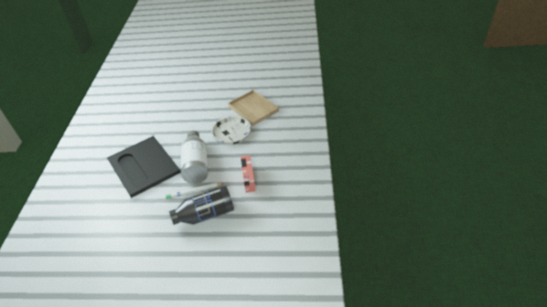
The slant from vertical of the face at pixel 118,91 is 90°.
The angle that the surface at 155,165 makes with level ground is 0°.
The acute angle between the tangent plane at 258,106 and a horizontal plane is 0°.
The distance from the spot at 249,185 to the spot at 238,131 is 8 inches.
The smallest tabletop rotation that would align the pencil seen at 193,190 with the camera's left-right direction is 15°.
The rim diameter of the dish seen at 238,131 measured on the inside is 4 inches.
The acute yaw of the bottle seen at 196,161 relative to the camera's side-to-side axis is 81°.
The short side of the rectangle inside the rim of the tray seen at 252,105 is 3 inches.
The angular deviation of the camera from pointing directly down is 46°.
